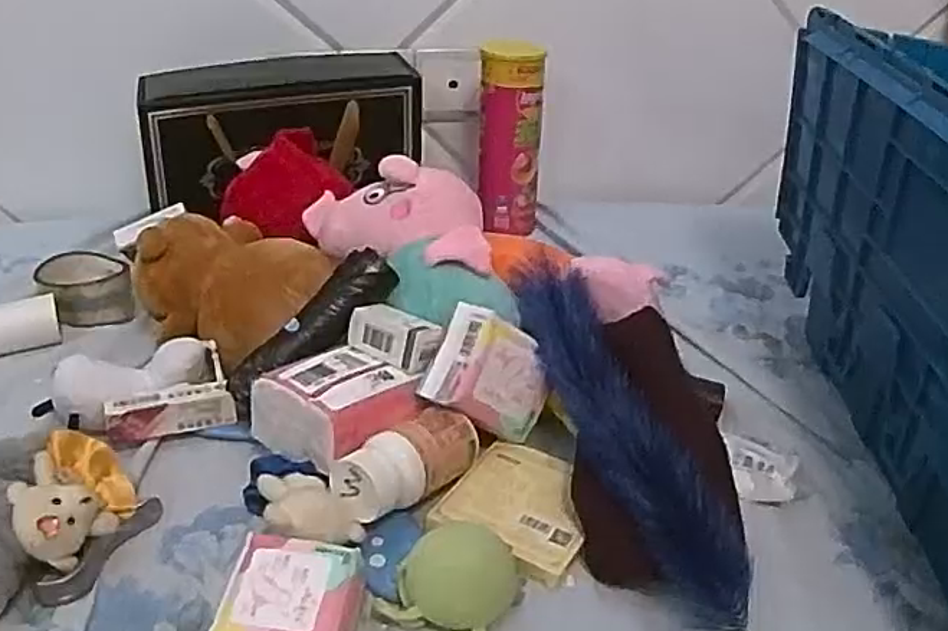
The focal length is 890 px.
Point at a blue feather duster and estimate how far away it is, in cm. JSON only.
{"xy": [639, 462], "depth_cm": 53.9}
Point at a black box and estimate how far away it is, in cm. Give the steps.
Location: (279, 117)
Opposite edges: (141, 150), (424, 113)
Size in the image = sqrt((424 - 141)**2 + (150 - 113)**2) = 285 px
True size ~ 28.2 cm
Depth = focal length * true size / size in the image = 890 * 28.2 / 285 = 88.1 cm
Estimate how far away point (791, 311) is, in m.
0.80
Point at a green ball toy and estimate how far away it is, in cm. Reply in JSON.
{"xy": [462, 577], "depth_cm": 50.3}
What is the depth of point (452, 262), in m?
0.65
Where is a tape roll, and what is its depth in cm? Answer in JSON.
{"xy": [85, 289], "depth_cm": 79.1}
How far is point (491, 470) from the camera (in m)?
0.62
